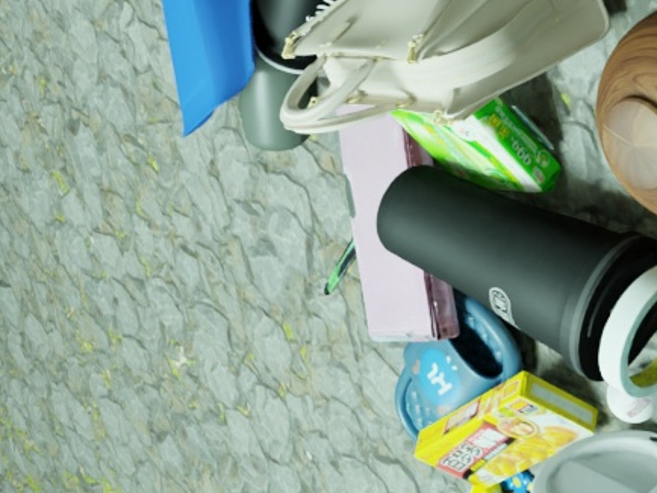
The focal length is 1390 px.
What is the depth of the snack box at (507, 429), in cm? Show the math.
Opposite edges: (414, 454), (597, 412)
True size ≈ 15.1 cm
Size in the image = sqrt((597 - 414)^2 + (454 - 412)^2) = 188 px
Depth = focal length * true size / size in the image = 1390 * 15.1 / 188 = 111.6 cm
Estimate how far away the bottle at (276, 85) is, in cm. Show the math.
Opposite edges: (256, 33), (259, 149)
True size ≈ 10.0 cm
Size in the image = sqrt((259 - 256)^2 + (149 - 33)^2) = 116 px
Depth = focal length * true size / size in the image = 1390 * 10.0 / 116 = 119.8 cm
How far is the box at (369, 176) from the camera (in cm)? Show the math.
Opposite edges: (378, 117), (415, 342)
True size ≈ 18.4 cm
Size in the image = sqrt((415 - 378)^2 + (342 - 117)^2) = 228 px
Depth = focal length * true size / size in the image = 1390 * 18.4 / 228 = 112.2 cm
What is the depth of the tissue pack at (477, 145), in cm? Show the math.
Opposite edges: (396, 110), (555, 185)
True size ≈ 12.9 cm
Size in the image = sqrt((555 - 396)^2 + (185 - 110)^2) = 176 px
Depth = focal length * true size / size in the image = 1390 * 12.9 / 176 = 101.9 cm
